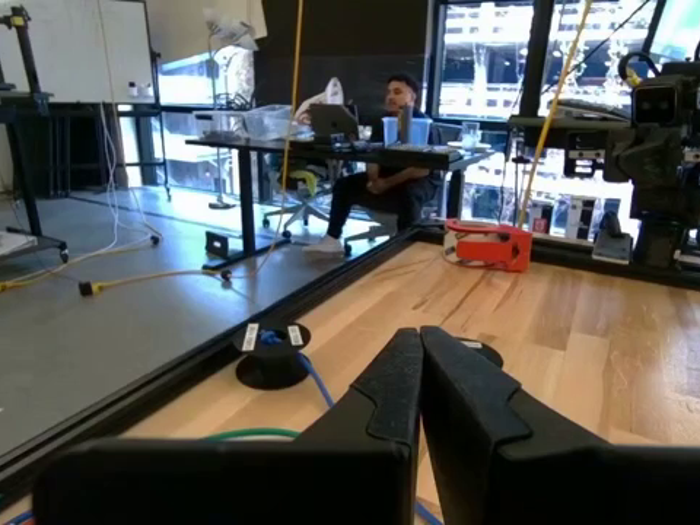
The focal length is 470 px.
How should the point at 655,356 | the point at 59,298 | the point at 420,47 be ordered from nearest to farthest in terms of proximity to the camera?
the point at 655,356 < the point at 59,298 < the point at 420,47

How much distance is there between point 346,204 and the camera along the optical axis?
319.0 centimetres

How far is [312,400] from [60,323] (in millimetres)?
2388

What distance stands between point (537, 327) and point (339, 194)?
270.7 centimetres

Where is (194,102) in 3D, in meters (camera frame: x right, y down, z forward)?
(-1.478, -1.523, 4.552)

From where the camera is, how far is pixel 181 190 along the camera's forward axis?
191.42 inches

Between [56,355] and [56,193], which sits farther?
[56,193]

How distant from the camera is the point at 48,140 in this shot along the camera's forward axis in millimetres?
4317

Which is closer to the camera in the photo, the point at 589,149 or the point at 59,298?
the point at 589,149

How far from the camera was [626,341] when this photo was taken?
1.630 feet

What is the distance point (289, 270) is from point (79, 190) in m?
2.85

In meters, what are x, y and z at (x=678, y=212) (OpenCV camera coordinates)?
(0.446, -0.068, 0.622)

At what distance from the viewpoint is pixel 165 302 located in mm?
2588

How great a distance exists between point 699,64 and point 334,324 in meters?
0.52

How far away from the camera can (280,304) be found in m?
0.54

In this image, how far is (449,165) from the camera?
2.04 meters

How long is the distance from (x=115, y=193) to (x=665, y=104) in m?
5.11

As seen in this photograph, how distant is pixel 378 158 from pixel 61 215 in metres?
3.28

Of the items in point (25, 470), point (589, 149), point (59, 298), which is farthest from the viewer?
point (59, 298)

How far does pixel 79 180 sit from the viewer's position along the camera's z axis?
15.140 ft

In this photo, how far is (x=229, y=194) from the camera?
175.62 inches

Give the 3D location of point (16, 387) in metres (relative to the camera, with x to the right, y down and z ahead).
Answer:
(-1.263, 0.473, 1.808)

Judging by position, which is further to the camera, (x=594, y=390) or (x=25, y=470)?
(x=594, y=390)
